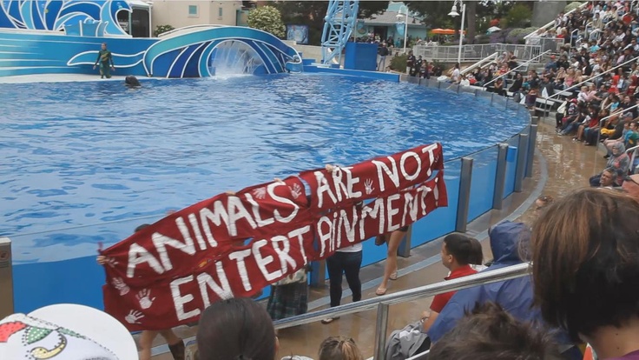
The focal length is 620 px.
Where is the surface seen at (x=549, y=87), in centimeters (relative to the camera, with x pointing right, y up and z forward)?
(868, 349, 2356)

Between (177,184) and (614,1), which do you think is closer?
(177,184)

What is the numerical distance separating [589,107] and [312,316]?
16.1 meters

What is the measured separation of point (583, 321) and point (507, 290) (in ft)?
4.83

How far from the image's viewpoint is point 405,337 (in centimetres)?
356

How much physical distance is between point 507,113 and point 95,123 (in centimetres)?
1230

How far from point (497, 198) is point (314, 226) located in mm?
5093

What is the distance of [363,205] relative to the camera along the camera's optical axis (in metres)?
6.31

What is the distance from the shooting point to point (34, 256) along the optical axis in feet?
15.7

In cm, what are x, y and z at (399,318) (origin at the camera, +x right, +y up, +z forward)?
(73, -127, 571)

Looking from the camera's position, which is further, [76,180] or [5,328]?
[76,180]

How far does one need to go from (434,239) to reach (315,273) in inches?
90.0

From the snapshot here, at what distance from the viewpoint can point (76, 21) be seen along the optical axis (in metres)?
31.2

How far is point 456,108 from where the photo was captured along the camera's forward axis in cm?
2362

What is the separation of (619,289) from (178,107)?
1980cm

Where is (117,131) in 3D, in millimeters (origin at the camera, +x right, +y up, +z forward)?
(-5103, 1218, 15766)

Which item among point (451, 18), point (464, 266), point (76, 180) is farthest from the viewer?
point (451, 18)

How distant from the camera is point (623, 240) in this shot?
159 cm

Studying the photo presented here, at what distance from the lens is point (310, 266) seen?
645 centimetres

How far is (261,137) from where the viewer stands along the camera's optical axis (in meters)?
16.2

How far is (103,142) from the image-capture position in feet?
47.4

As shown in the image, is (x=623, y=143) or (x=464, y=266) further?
(x=623, y=143)

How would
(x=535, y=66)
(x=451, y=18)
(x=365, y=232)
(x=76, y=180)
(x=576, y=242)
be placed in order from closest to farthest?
1. (x=576, y=242)
2. (x=365, y=232)
3. (x=76, y=180)
4. (x=535, y=66)
5. (x=451, y=18)
